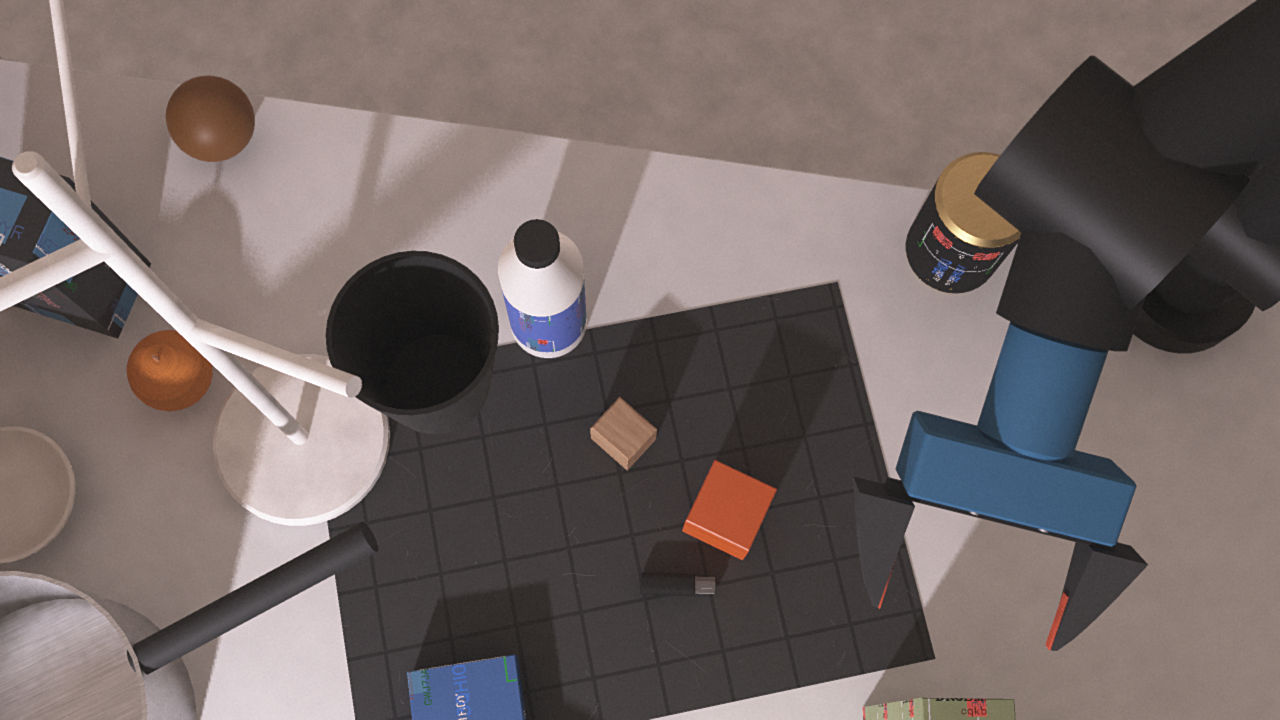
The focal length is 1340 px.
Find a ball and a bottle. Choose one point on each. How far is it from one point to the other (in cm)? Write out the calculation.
Ball: pixel (210, 118), depth ≈ 101.8 cm
Bottle: pixel (543, 289), depth ≈ 90.5 cm
Difference in the image plane ≈ 29.4 cm
Depth difference = 101.8 - 90.5 = 11.3 cm
Straight-line distance = √(difference in the image plane² + depth difference²) = √(29.4² + 11.3²) = 31.5 cm
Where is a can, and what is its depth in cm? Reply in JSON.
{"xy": [959, 230], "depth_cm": 95.5}
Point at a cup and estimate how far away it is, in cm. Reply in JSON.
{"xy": [416, 339], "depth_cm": 79.9}
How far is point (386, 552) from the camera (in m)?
0.991
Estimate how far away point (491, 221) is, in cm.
106.7
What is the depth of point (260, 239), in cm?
105.9
